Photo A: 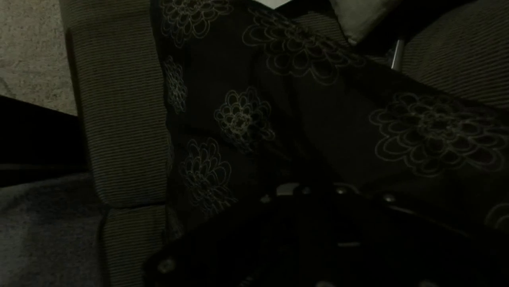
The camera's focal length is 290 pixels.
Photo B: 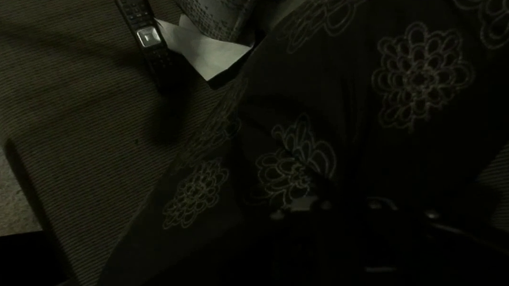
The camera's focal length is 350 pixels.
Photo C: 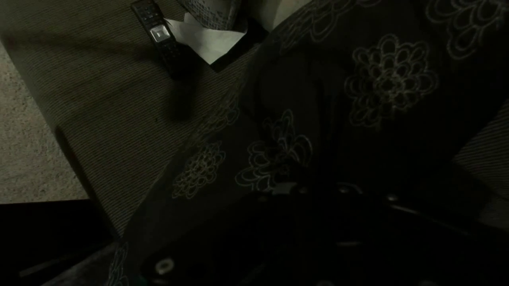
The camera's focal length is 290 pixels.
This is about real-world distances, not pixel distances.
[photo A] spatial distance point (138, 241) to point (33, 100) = 75 cm.
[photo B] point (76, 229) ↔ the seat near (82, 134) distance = 15 cm.
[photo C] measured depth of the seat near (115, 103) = 60 cm.
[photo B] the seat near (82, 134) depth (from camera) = 60 cm.
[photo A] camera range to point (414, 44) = 50 cm.
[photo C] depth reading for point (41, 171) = 98 cm.
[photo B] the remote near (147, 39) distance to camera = 64 cm.
